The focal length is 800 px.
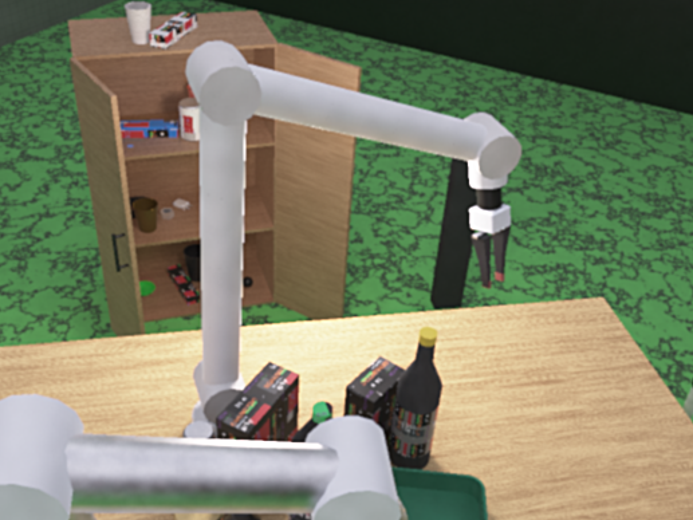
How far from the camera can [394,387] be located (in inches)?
54.93

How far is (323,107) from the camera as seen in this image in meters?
1.176

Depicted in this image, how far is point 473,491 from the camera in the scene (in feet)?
4.575

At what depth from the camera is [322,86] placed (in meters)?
1.183

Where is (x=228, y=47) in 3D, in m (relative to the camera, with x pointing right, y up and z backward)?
(-0.164, 0.295, -1.112)

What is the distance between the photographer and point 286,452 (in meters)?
0.741

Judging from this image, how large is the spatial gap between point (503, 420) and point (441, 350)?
0.718 ft

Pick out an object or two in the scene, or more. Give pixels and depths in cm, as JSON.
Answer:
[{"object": "bottle", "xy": [416, 406], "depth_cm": 134.3}]

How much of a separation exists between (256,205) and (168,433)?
130.0 centimetres

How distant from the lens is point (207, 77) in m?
1.051

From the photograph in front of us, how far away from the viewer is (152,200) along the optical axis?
8.233 ft

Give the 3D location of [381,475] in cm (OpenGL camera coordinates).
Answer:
(3.3, -20.4, -75.5)

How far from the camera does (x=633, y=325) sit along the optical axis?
2.781 meters
